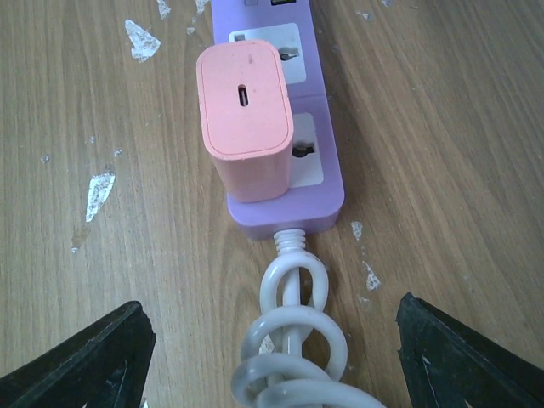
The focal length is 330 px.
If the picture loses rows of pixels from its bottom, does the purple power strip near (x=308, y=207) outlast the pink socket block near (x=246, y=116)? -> No.
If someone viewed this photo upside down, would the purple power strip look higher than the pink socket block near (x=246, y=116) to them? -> Yes.
